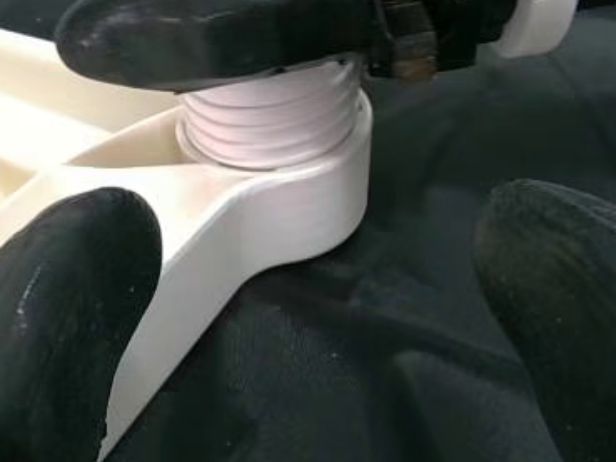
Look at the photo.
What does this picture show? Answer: It shows a close view of a white plastic part with a ridged cylinder in its rounded end, with black gripper fingers around it and a dark background.
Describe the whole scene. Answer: A white plastic part with a rounded end holds a ridged white cylinder, and a dark surface fills the area around and behind it. Black rounded gripper fingers reach in from the left and right sides. Another black rounded piece crosses the top, next to some dark and white hardware.
what's the real distance the threaded socket at x=279, y=137 to the point at x=196, y=404
Give it in cm. Just the number. Answer: 7
Give me the range from the camera to the threaded socket at x=279, y=137. Give it in cm. Just the number. Answer: 17
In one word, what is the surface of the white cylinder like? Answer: Ridged
